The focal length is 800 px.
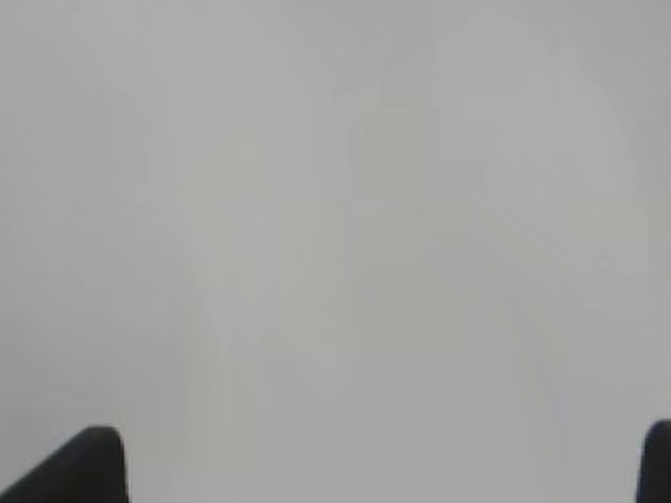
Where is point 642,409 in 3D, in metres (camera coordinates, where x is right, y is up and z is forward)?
(0.116, -0.060, 0.300)

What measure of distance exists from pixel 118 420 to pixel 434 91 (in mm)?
204

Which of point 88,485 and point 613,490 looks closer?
point 88,485

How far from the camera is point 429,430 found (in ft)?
1.047

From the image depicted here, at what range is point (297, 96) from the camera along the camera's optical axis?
382 mm

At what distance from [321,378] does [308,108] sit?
0.420 feet

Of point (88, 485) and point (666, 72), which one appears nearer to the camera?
point (88, 485)

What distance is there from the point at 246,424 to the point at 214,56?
7.17 inches

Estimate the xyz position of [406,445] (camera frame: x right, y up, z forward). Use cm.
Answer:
(2.8, -7.8, 32.0)

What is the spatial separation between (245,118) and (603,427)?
8.38 inches

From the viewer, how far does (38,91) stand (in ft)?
1.391

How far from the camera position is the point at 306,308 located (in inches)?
13.75

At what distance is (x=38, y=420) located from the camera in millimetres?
369

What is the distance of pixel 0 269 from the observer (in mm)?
398

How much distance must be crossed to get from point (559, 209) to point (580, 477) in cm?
10.8

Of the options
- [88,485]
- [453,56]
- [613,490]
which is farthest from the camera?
[453,56]

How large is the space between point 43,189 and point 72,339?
3.17 inches

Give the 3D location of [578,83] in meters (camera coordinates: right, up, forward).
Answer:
(0.106, 0.073, 0.346)

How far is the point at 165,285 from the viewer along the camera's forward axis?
1.219 feet

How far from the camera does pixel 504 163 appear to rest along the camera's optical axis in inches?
13.56

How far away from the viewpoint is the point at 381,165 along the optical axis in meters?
0.360

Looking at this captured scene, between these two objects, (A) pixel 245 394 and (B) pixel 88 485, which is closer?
(B) pixel 88 485

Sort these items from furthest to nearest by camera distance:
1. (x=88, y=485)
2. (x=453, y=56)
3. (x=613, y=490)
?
(x=453, y=56) → (x=613, y=490) → (x=88, y=485)
